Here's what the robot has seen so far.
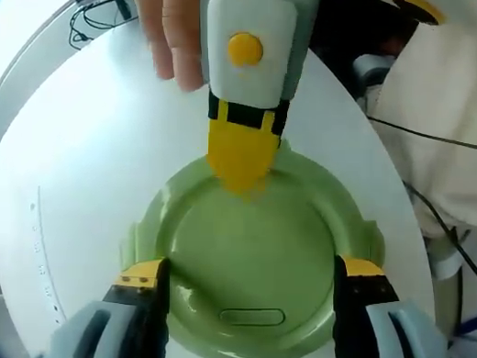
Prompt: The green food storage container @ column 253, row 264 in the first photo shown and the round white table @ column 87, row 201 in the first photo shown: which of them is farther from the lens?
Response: round white table

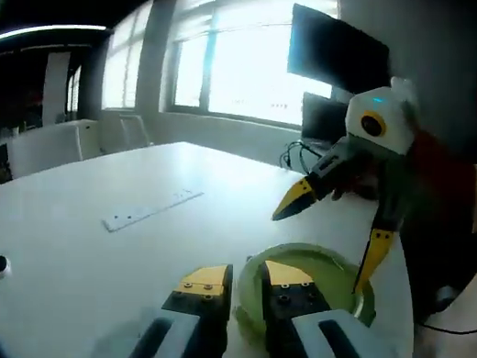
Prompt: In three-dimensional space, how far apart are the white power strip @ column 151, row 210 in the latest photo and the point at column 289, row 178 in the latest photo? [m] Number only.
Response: 0.534

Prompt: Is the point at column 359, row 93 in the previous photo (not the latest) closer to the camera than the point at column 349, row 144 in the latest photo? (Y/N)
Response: N

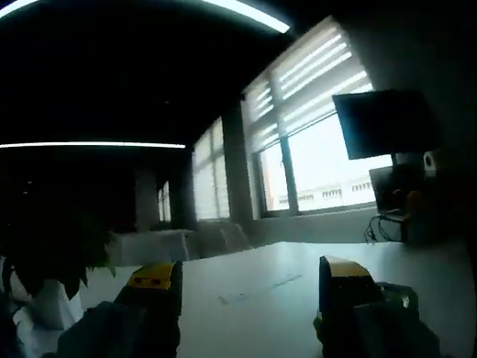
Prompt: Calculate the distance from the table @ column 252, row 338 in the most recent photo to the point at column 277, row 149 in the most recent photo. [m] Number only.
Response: 2.056

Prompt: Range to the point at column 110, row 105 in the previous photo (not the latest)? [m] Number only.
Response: 2.893

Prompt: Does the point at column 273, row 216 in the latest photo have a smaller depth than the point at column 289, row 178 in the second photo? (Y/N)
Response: N

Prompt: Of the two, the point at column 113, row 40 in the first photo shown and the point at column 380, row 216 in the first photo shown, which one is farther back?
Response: point at column 113, row 40 in the first photo shown

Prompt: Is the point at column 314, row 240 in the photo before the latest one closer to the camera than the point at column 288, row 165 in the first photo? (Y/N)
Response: N

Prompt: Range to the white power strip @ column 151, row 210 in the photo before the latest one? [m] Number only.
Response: 0.430

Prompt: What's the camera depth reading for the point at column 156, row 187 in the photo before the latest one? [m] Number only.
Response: 0.546

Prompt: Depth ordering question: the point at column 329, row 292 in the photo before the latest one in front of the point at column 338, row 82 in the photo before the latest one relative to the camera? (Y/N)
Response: Y

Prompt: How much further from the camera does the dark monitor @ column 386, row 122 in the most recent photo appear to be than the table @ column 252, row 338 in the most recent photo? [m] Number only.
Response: 0.499

